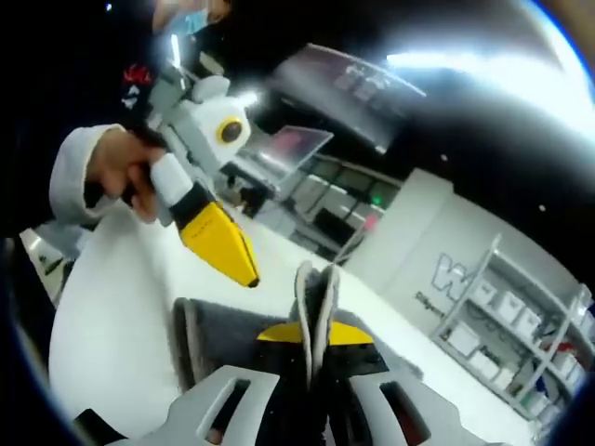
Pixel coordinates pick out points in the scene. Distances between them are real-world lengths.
distance from the spot at (254, 176) to the spot at (454, 183)? Round it. About 3.0 m
Would you say the spot at (403, 190) sits under 1 m away from the camera? (Y/N) N
Length of the straight line joining the spot at (402, 232) and the spot at (443, 309)? Round it. About 1.2 m
Nearer to camera: the spot at (454, 183), or the spot at (402, 339)? The spot at (402, 339)
The spot at (254, 176) — depth? Round it. About 0.5 m
